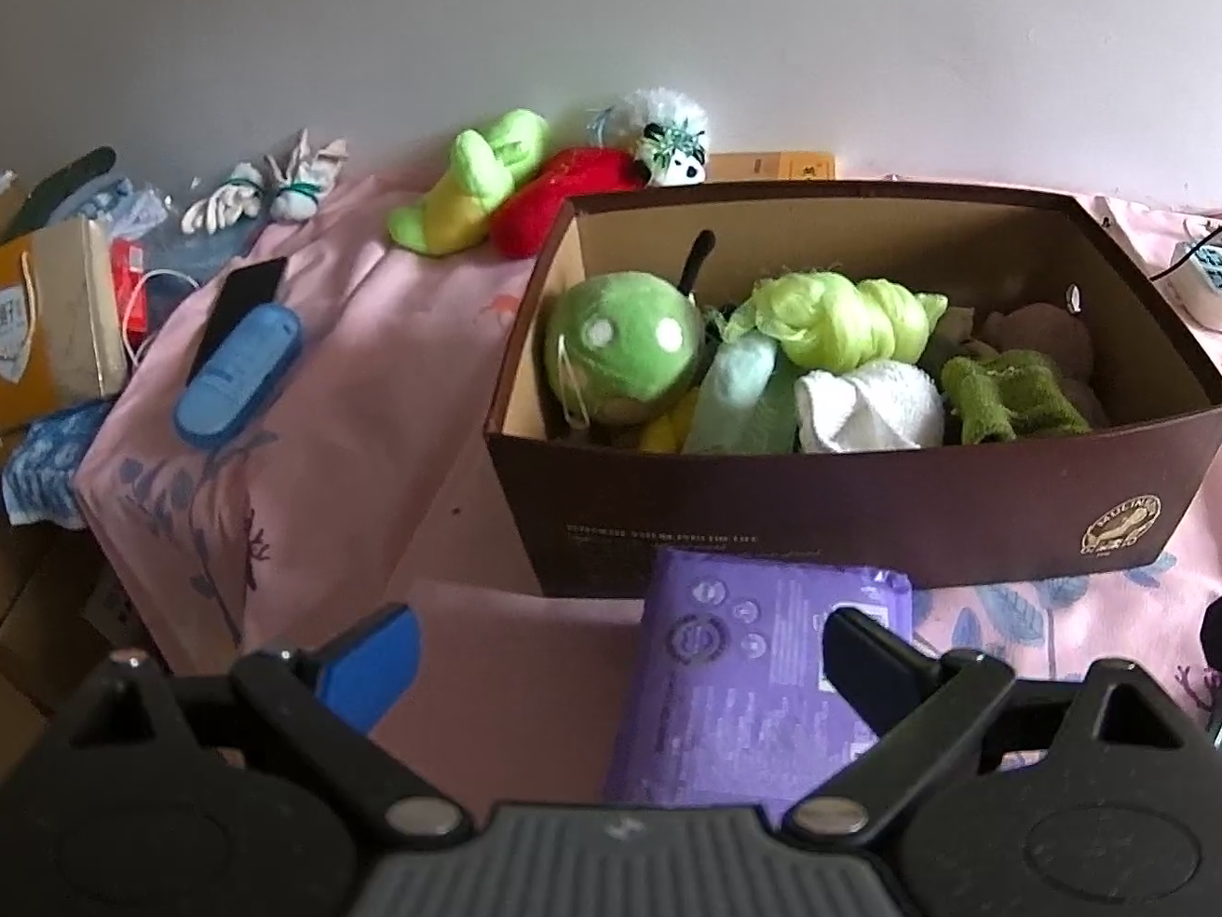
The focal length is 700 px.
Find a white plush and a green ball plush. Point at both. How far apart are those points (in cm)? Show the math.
White plush: pixel (668, 137), depth: about 59.1 cm
Green ball plush: pixel (623, 347), depth: about 31.2 cm
Gap in the image plane: about 24.0 cm
Depth gap = 59.1 - 31.2 = 27.9 cm
Distance = sqrt(gap in the image plane^2 + depth gap^2) = sqrt(24.0^2 + 27.9^2) = 36.8 cm
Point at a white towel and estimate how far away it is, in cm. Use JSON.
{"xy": [870, 404], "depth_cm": 27.2}
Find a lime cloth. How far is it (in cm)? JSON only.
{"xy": [842, 316], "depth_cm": 31.4}
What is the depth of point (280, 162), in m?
0.76
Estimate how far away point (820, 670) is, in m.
0.22
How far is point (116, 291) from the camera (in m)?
0.59
